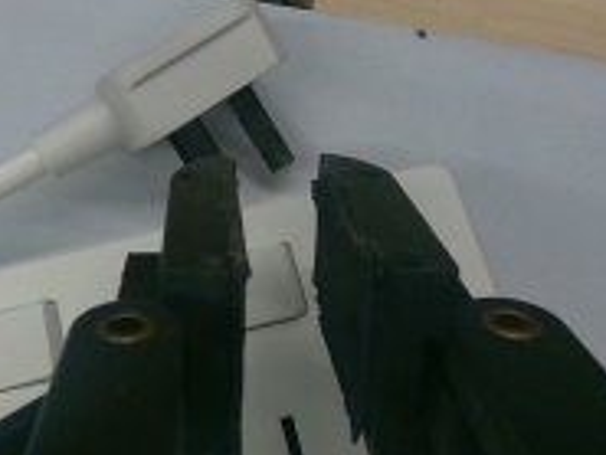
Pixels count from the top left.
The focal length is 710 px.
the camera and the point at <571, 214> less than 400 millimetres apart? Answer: yes
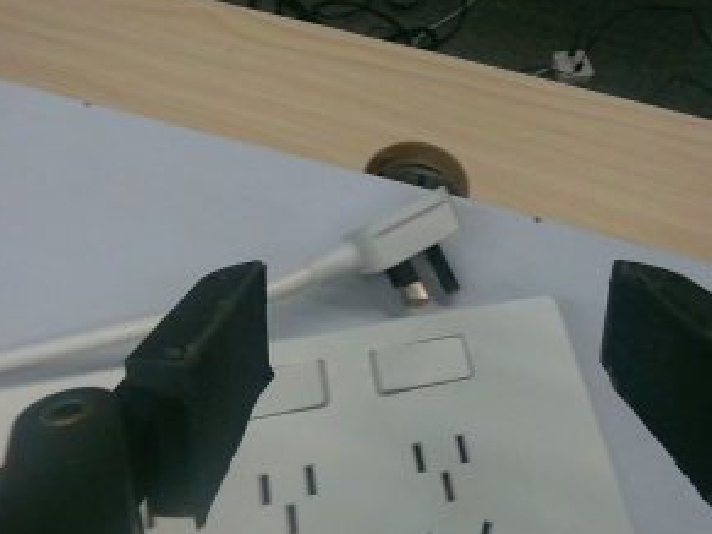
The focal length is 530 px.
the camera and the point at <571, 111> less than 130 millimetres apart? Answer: no
